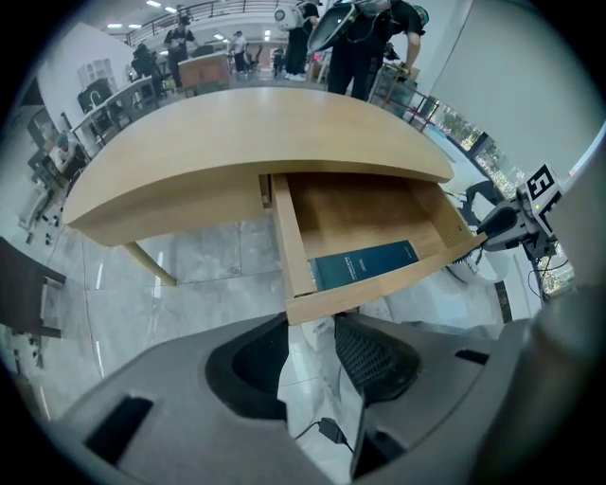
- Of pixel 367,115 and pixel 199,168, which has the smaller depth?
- Pixel 199,168, I think.
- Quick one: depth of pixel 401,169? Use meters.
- Looks like 0.155 m.
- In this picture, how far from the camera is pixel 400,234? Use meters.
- About 0.229 m from the camera.
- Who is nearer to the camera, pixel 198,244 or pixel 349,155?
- Pixel 349,155 is nearer the lens.
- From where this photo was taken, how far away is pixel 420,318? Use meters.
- Approximately 0.510 m.
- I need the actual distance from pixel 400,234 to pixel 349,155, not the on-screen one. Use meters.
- The distance is about 0.168 m.
